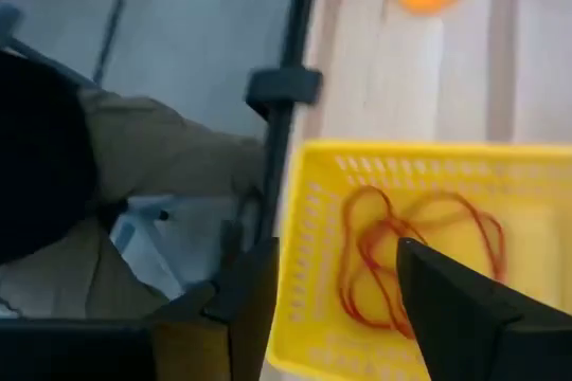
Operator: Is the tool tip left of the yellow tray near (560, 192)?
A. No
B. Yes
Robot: B. Yes
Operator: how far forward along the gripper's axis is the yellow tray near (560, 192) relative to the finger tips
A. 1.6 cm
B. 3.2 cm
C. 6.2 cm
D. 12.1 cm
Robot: C. 6.2 cm
